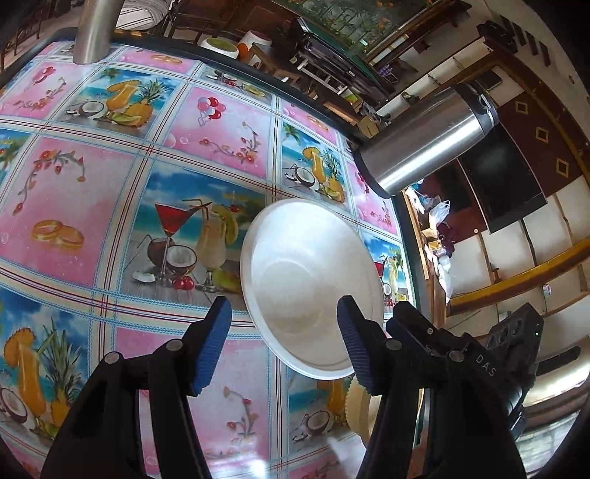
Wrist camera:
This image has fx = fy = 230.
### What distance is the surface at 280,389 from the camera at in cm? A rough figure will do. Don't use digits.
Seventeen centimetres

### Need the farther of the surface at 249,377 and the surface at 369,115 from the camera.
The surface at 369,115

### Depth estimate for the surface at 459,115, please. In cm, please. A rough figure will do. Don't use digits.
Twenty-four centimetres

